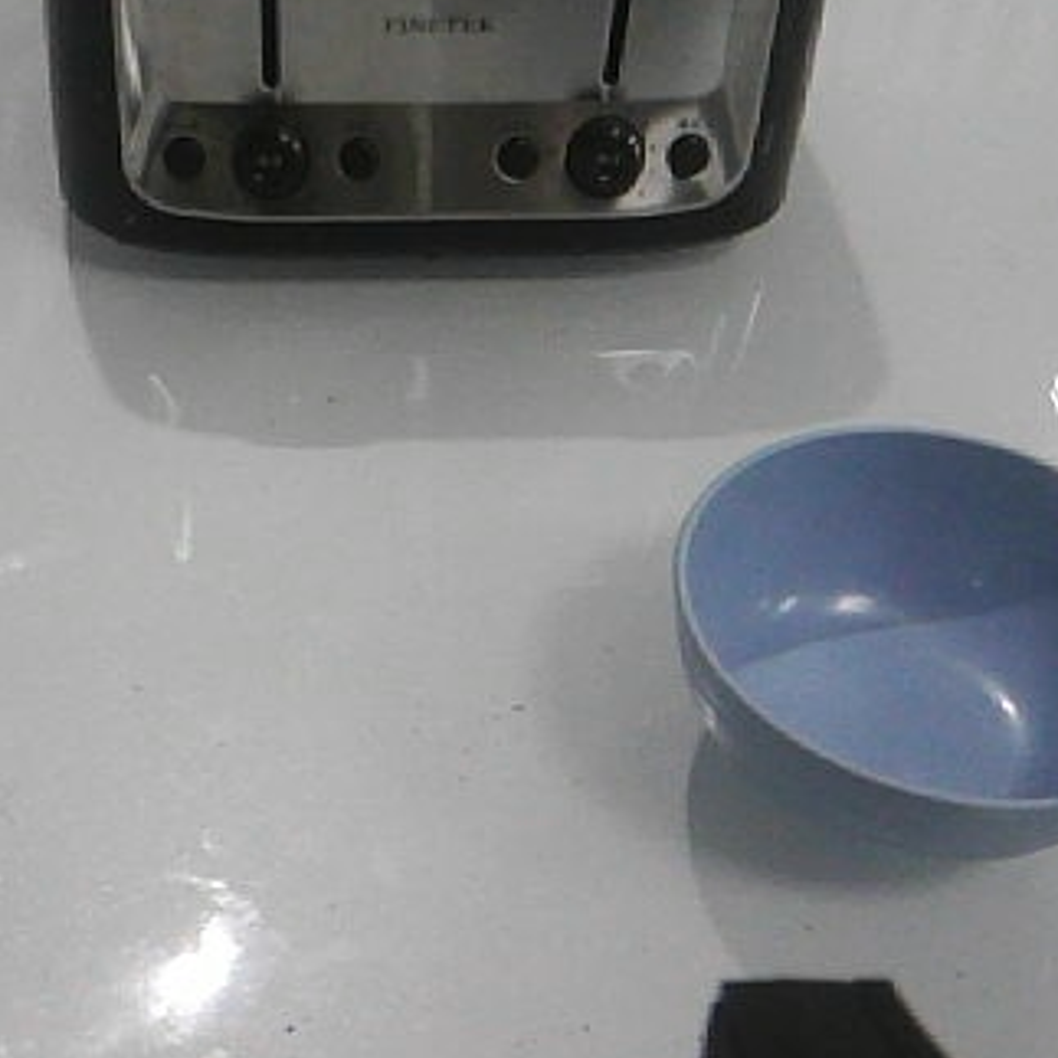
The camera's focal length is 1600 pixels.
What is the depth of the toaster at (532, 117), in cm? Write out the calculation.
True size ≈ 25.8 cm
Edges: (57, 117), (797, 117)
Size in the image = 797 − 57 = 740 px
Distance = focal length × true size / size in the image = 1600 × 25.8 / 740 = 55.8 cm
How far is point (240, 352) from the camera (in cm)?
56.4
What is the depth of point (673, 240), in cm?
58.7
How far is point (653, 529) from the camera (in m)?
0.51
